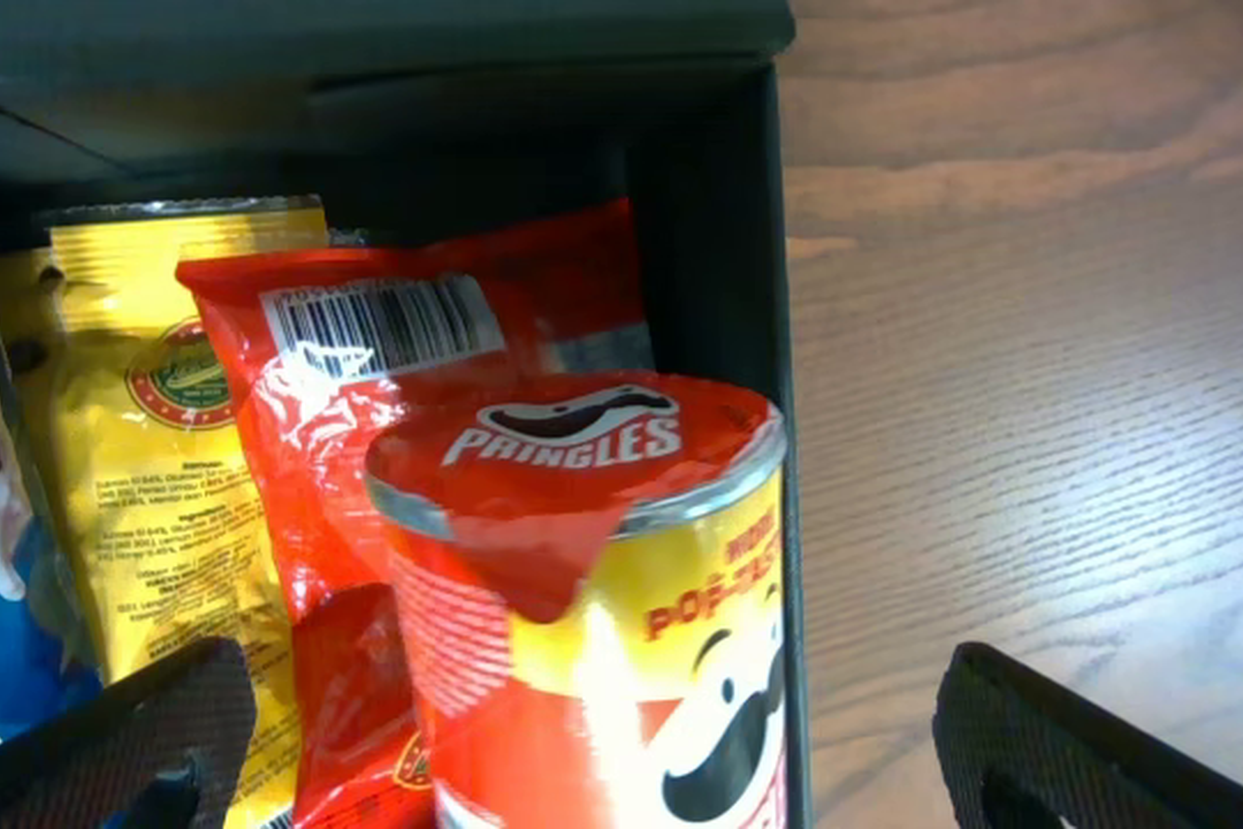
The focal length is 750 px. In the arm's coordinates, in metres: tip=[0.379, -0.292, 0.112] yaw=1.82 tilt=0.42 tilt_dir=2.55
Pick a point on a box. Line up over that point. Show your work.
Box: pixel (468, 116)
Spot straight below the gripper: (560, 647)
Gap right in the image ~ -0.002 m
Gap up in the image ~ 0.081 m
Image right, in the arm's axes = (cos(yaw), sin(yaw)) = (cos(1.82), sin(1.82)) = (-0.247, 0.969)
Image up, in the arm's axes = (-sin(yaw), cos(yaw)) = (-0.969, -0.247)
Move = gap right * image right + gap up * image up = -0.002 * (-0.247, 0.969) + 0.081 * (-0.969, -0.247) = (-0.078, -0.022) m
New position = tip + move = (0.379, -0.292) + (-0.078, -0.022) = (0.301, -0.314) m
Distance to move = sqrt((-0.078)**2 + (-0.022)**2) = 0.081 m
Lined up before moving (within 0.02 m)? 0.081 >= 0.02, so no
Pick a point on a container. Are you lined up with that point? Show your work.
Container: pixel (578, 493)
Spot straight below the gripper: (560, 647)
Gap right in the image ~ 0.003 m
Gap up in the image ~ 0.022 m
Image right, in the arm's axes = (cos(yaw), sin(yaw)) = (cos(1.82), sin(1.82)) = (-0.247, 0.969)
Image up, in the arm's axes = (-sin(yaw), cos(yaw)) = (-0.969, -0.247)
Move = gap right * image right + gap up * image up = 0.003 * (-0.247, 0.969) + 0.022 * (-0.969, -0.247) = (-0.022, -0.003) m
New position = tip + move = (0.379, -0.292) + (-0.022, -0.003) = (0.357, -0.295) m
Distance to move = sqrt((-0.022)**2 + (-0.003)**2) = 0.022 m
Lined up (within 0.02 m)? 0.022 >= 0.02, so no
